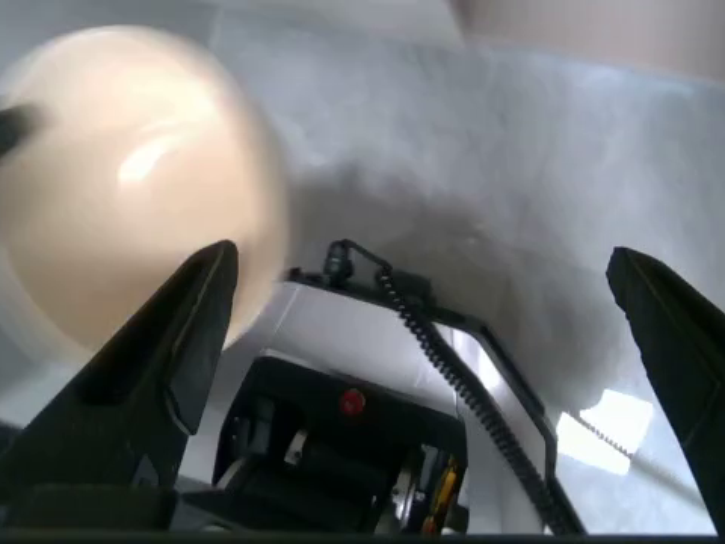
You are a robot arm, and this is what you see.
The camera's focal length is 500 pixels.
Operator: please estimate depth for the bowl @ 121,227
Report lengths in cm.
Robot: 28cm
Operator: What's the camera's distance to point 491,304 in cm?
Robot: 76cm
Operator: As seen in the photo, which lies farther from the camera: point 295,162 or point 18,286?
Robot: point 295,162
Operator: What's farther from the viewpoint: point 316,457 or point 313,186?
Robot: point 313,186
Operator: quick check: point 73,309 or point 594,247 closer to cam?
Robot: point 73,309
